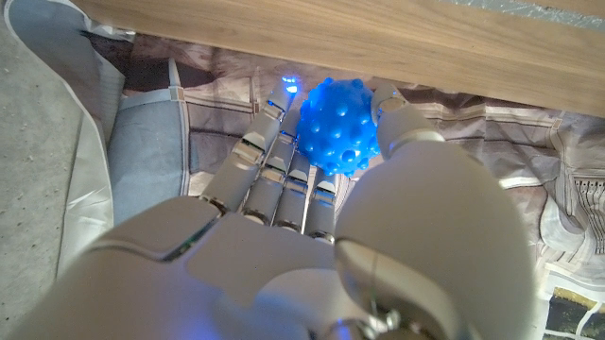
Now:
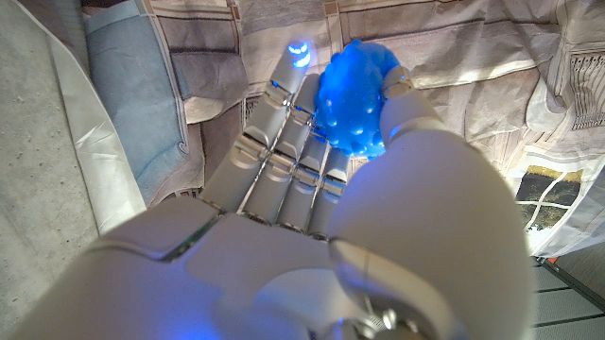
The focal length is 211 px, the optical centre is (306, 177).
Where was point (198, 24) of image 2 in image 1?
[221, 112]
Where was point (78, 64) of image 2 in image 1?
[99, 134]
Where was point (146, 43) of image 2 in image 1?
[169, 122]
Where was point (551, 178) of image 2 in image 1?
[585, 307]
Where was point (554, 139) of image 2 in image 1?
[578, 261]
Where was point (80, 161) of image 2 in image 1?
[65, 222]
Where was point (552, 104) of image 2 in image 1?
[567, 223]
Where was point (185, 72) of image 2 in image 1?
[199, 149]
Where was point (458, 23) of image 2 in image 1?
[459, 138]
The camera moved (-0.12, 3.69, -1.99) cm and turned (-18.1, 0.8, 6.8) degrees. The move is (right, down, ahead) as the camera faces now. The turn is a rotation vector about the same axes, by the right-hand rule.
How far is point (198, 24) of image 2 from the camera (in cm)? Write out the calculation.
In image 1: (221, 112)
Lens distortion: small, but non-square pixels can throw off triangulation
Estimated depth ≈ 43.1 cm
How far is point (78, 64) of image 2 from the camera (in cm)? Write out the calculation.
In image 1: (99, 134)
Lens distortion: small, but non-square pixels can throw off triangulation
Estimated depth ≈ 34.6 cm
